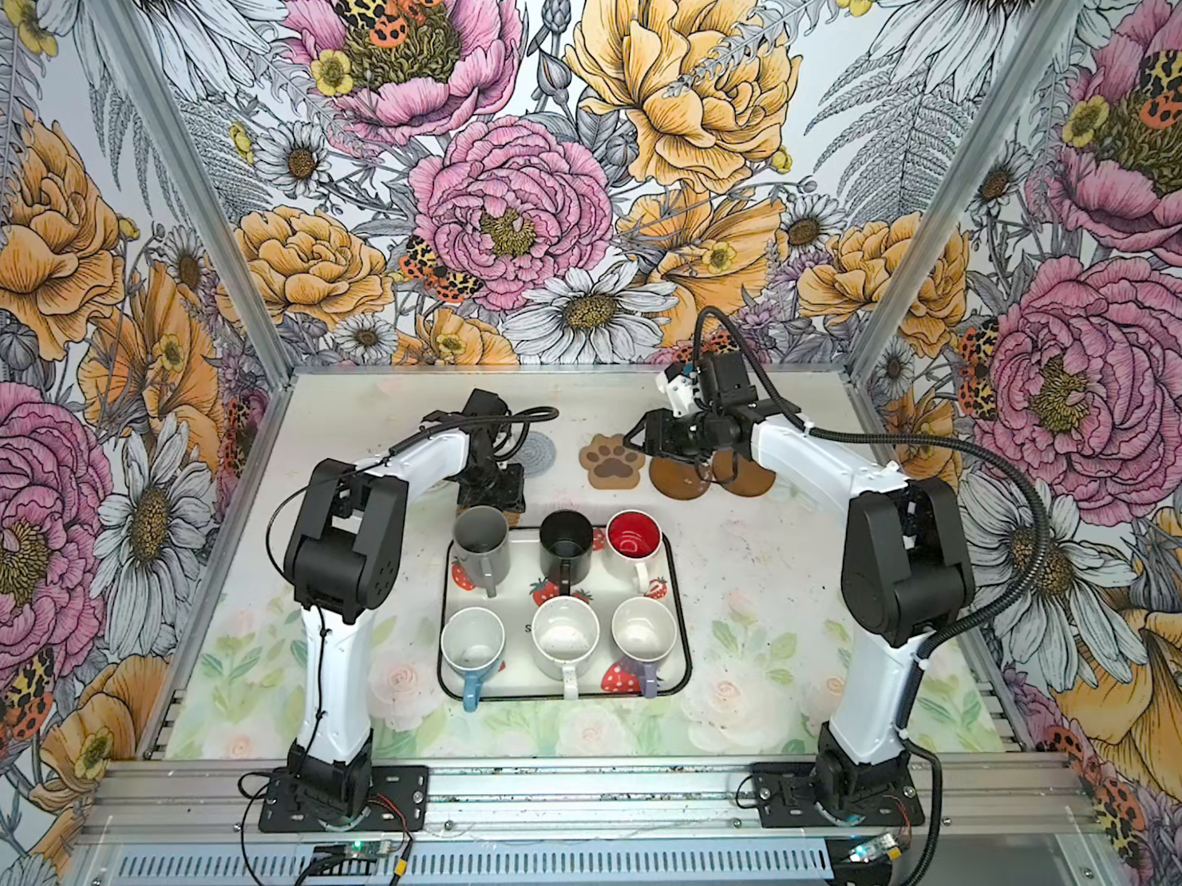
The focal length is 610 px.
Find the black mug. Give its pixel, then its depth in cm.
(565, 535), 93.6 cm
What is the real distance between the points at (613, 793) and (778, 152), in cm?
95.6
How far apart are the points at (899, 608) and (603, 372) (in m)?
0.85
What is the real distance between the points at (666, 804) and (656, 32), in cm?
101.6
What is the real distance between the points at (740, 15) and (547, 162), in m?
0.33
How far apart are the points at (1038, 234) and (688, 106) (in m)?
0.52
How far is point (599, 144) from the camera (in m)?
0.94
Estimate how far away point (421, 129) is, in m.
0.93
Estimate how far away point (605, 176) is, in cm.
98.4
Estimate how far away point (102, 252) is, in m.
0.78
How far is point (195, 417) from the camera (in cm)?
98.1
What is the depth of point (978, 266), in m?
0.96
